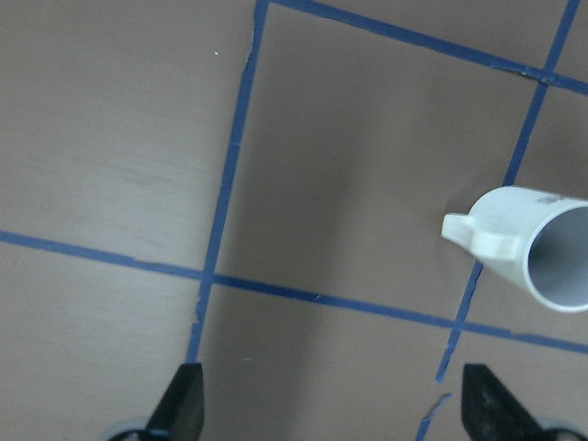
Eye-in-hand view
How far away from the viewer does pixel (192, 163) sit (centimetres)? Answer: 42 cm
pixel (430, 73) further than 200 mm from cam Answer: Yes
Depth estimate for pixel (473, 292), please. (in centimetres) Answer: 47 cm
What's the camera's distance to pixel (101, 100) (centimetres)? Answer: 40 cm
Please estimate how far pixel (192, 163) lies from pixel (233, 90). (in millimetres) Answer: 81 mm
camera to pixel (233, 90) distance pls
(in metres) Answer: 0.41 m
